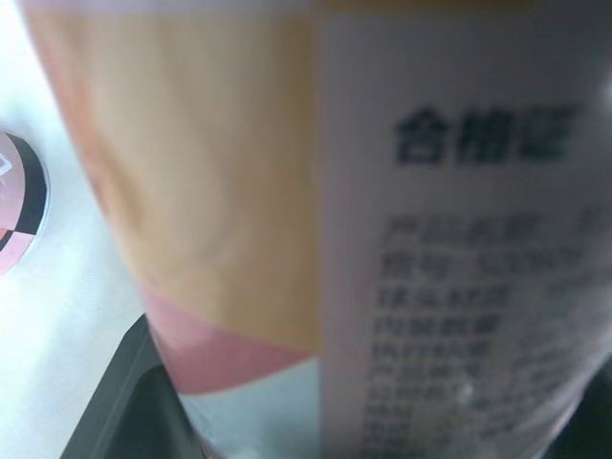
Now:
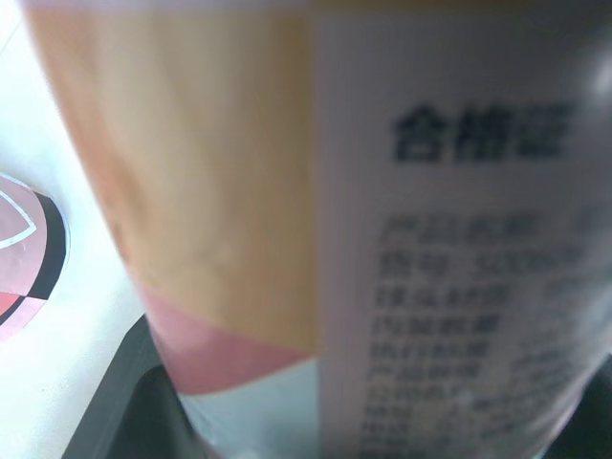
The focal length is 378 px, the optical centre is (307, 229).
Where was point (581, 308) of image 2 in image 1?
moved
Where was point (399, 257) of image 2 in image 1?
moved
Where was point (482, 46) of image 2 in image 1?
moved
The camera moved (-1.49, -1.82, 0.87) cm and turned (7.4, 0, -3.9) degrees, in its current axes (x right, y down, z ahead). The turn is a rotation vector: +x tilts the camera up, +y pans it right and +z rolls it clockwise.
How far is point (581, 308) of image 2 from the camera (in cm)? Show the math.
In image 1: it moved, so can't triangulate
Estimated depth: about 5.5 cm
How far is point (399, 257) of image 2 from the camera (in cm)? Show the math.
In image 1: it moved, so can't triangulate
Estimated depth: about 4.8 cm
